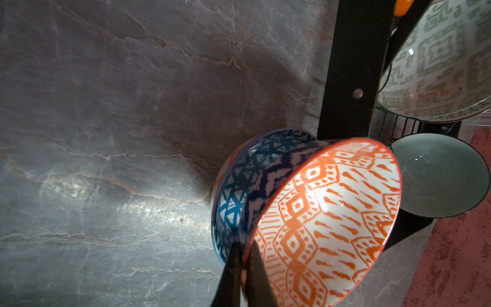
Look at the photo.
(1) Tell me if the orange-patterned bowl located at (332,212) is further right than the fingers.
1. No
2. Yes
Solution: 2
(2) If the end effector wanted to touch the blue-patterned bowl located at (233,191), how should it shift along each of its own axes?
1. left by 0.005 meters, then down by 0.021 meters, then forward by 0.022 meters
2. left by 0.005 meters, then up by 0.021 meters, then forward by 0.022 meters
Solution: 2
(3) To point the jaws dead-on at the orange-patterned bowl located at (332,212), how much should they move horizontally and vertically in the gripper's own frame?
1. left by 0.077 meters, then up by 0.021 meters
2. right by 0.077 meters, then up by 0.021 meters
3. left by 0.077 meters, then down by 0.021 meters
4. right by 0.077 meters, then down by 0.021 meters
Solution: 4
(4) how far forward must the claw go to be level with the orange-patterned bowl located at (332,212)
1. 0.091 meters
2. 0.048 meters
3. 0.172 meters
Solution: 2
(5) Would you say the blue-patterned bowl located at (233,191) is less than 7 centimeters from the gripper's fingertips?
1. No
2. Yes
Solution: 2
